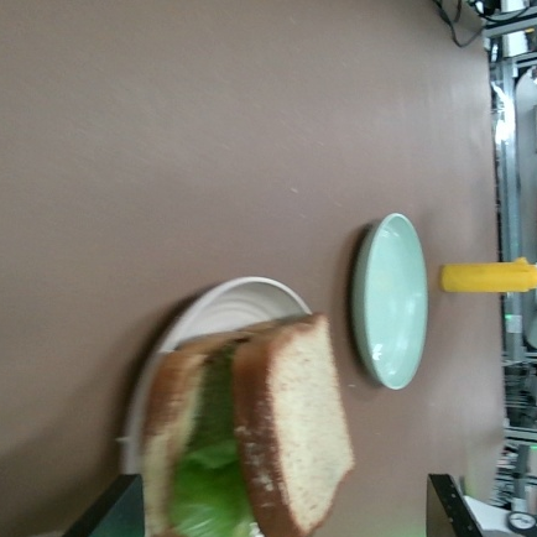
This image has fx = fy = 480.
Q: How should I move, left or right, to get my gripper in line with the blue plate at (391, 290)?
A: Confirmed: right.
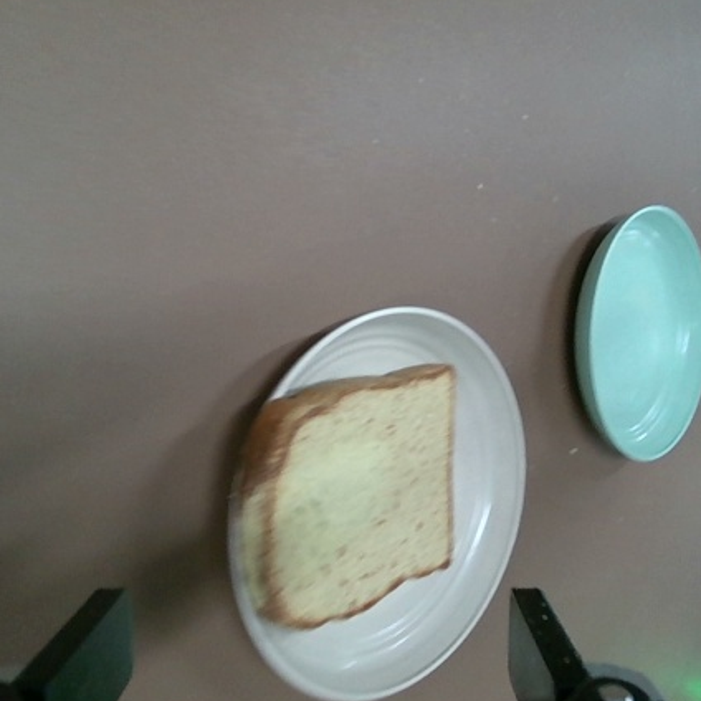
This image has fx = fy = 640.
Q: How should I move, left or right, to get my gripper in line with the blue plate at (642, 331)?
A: Confirmed: right.
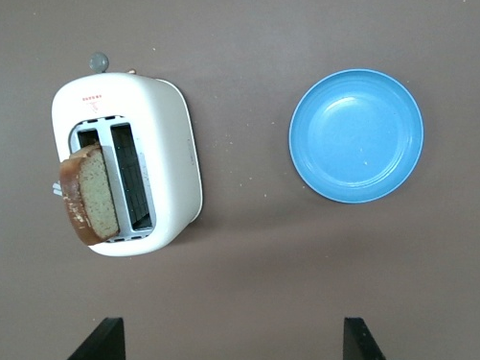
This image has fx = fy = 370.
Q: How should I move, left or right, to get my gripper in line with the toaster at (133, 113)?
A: Confirmed: left.
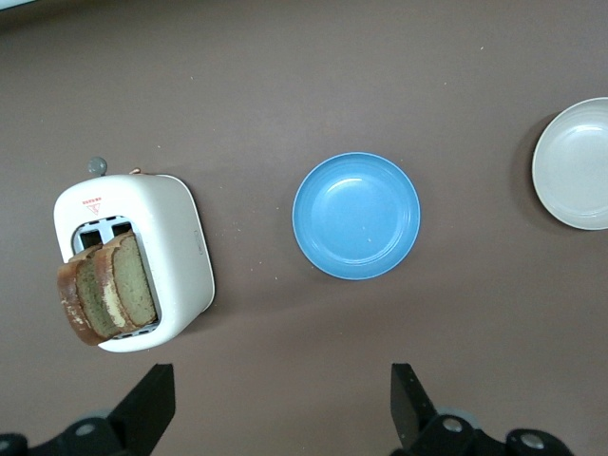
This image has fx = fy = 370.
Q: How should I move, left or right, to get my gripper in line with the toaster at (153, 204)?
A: Confirmed: left.
